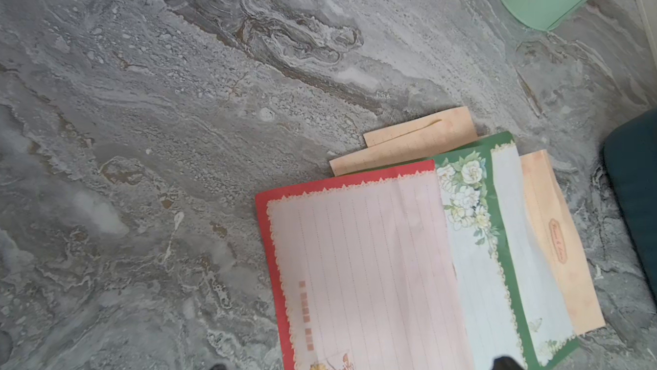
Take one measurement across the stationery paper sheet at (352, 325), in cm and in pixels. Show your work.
Actual span ≈ 12.1 cm
Endpoints: (280, 339), (460, 305)
Span in the image = √((460 − 280)² + (339 − 305)²) = 183 px
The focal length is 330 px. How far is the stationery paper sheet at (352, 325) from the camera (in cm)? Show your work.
Distance from the camera = focal length × actual span / span in the image = 330 × 12.1 / 183 = 21.8 cm
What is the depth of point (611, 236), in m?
0.320
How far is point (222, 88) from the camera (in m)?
0.230
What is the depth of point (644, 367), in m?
0.291
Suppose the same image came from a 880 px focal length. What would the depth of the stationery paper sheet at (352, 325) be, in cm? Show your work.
Distance from the camera = focal length × actual span / span in the image = 880 × 12.1 / 183 = 58.2 cm
